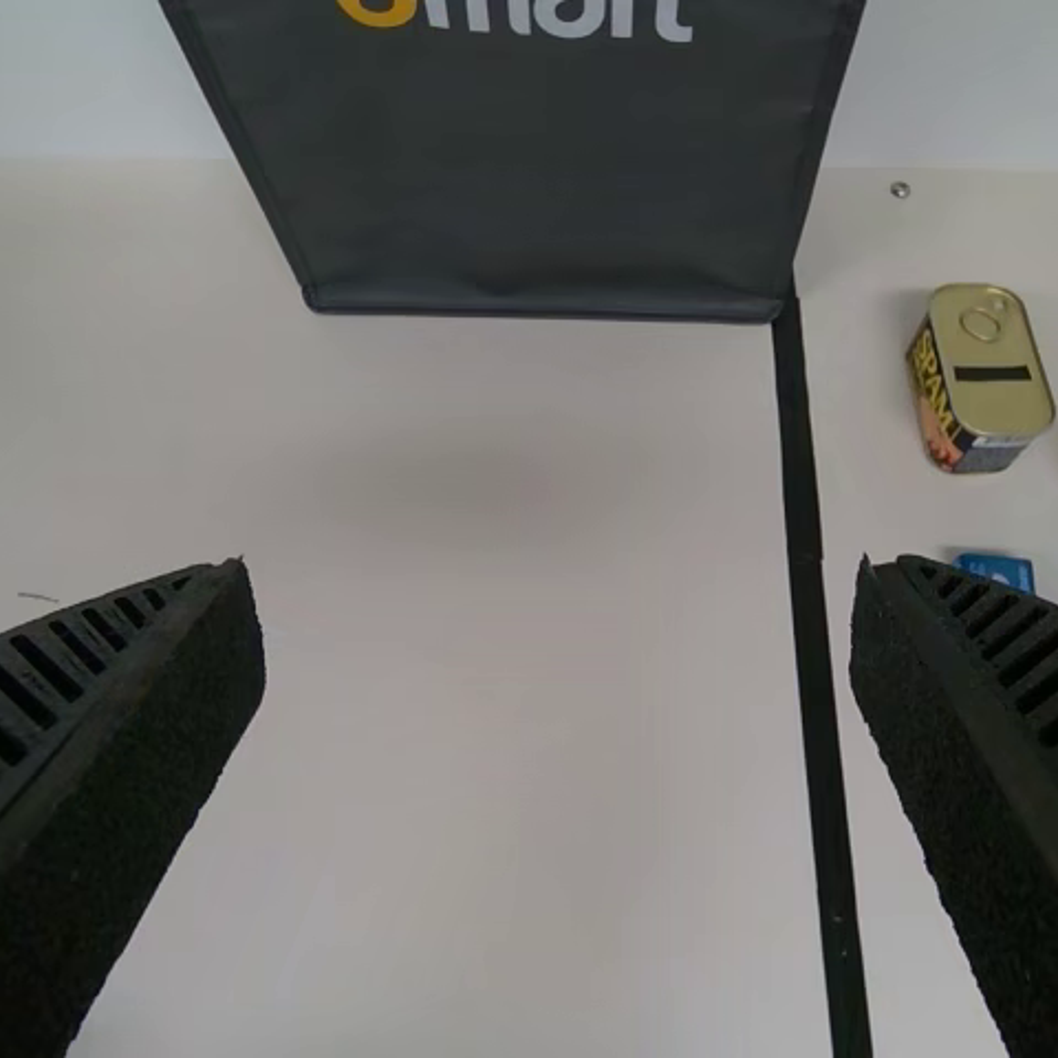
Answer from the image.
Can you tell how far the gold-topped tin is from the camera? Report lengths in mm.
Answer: Roughly 467 millimetres from the viewpoint.
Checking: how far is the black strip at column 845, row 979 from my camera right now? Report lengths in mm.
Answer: 386 millimetres, roughly.
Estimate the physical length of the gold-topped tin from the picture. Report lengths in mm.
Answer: Probably 110 millimetres.
